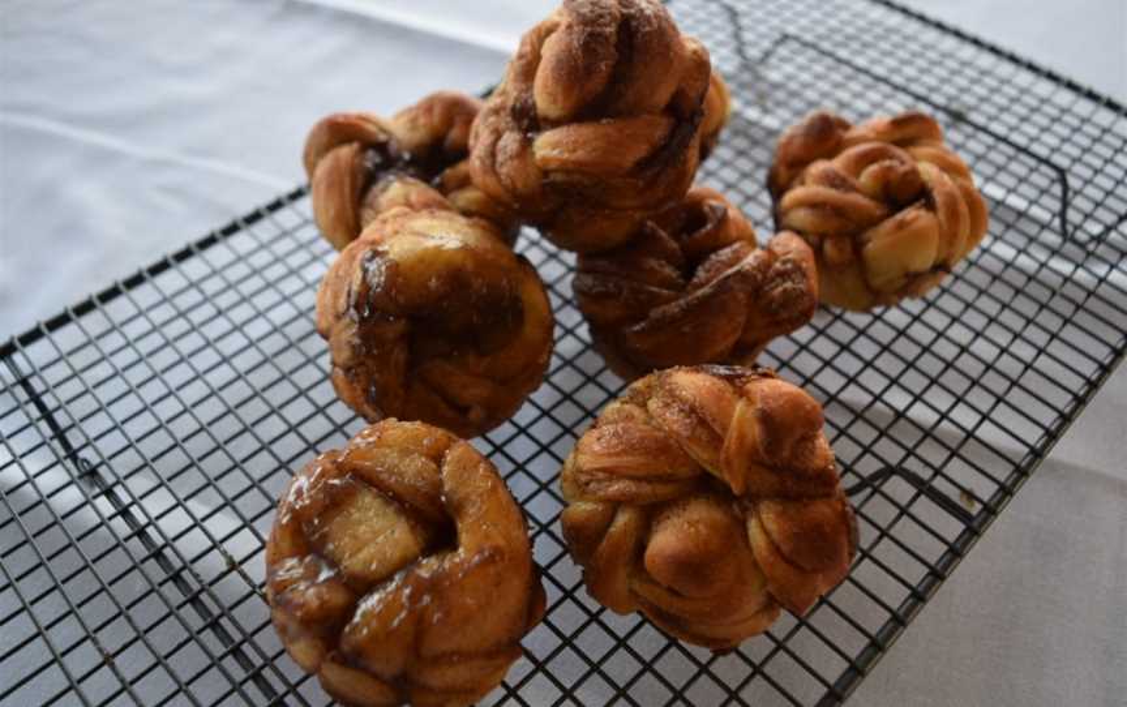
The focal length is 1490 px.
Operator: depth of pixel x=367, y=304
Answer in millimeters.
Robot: 445 millimeters
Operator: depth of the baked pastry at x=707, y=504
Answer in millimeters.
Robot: 407 millimeters
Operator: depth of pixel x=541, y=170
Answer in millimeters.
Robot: 462 millimeters
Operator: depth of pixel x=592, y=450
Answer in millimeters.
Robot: 422 millimeters
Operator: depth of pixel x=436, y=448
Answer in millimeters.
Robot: 415 millimeters
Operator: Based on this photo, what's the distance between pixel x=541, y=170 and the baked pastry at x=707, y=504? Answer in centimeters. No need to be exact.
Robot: 12 centimeters
